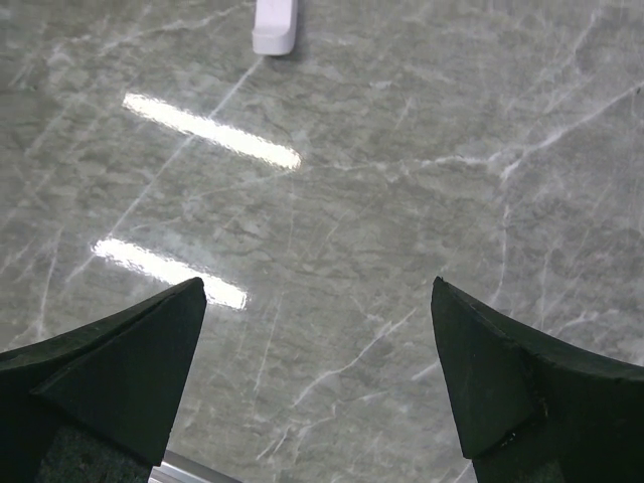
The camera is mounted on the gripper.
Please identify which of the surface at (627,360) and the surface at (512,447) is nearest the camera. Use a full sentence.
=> Depth-wise, of the surface at (627,360) and the surface at (512,447), the nearer is the surface at (512,447).
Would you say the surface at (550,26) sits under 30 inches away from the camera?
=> Yep
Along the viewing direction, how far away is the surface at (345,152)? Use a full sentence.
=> The distance from the camera to the surface at (345,152) is 12.7 inches.
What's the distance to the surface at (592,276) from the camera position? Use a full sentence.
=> The camera sees the surface at (592,276) at a depth of 12.1 inches.
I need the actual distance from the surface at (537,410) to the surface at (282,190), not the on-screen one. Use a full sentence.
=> Between the surface at (537,410) and the surface at (282,190), the distance is 10.9 inches.
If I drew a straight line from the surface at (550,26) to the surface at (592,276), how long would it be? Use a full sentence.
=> Between the surface at (550,26) and the surface at (592,276), the distance is 7.8 inches.
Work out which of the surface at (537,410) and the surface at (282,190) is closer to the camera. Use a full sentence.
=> Of the surface at (537,410) and the surface at (282,190), the lower depth value goes to the surface at (537,410).
